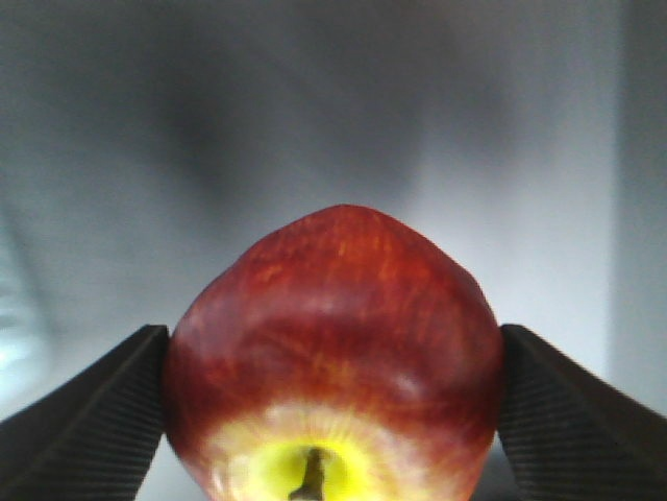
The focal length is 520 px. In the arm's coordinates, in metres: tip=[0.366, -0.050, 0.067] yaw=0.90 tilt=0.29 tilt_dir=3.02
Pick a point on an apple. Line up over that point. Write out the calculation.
Apple: pixel (334, 303)
Going straight down, the gripper lands at: (340, 366)
Offset right in the image ≈ 0.002 m
Offset up in the image ≈ 0.020 m
Image right, in the arm's axes = (cos(yaw), sin(yaw)) = (cos(0.90), sin(0.90)) = (0.622, 0.783)
Image up, in the arm's axes = (-sin(yaw), cos(yaw)) = (-0.783, 0.622)
Move = offset right × image right + offset up × image up = 0.002 × (0.622, 0.783) + 0.020 × (-0.783, 0.622) = (-0.014, 0.014) m
Goal = tip + move = (0.366, -0.050) + (-0.014, 0.014) = (0.352, -0.036) m
Distance to move = √((-0.014)² + 0.014²) = 0.01980 m
Already lined up (within 0.02 m)? 0.01980 < 0.02, so yes
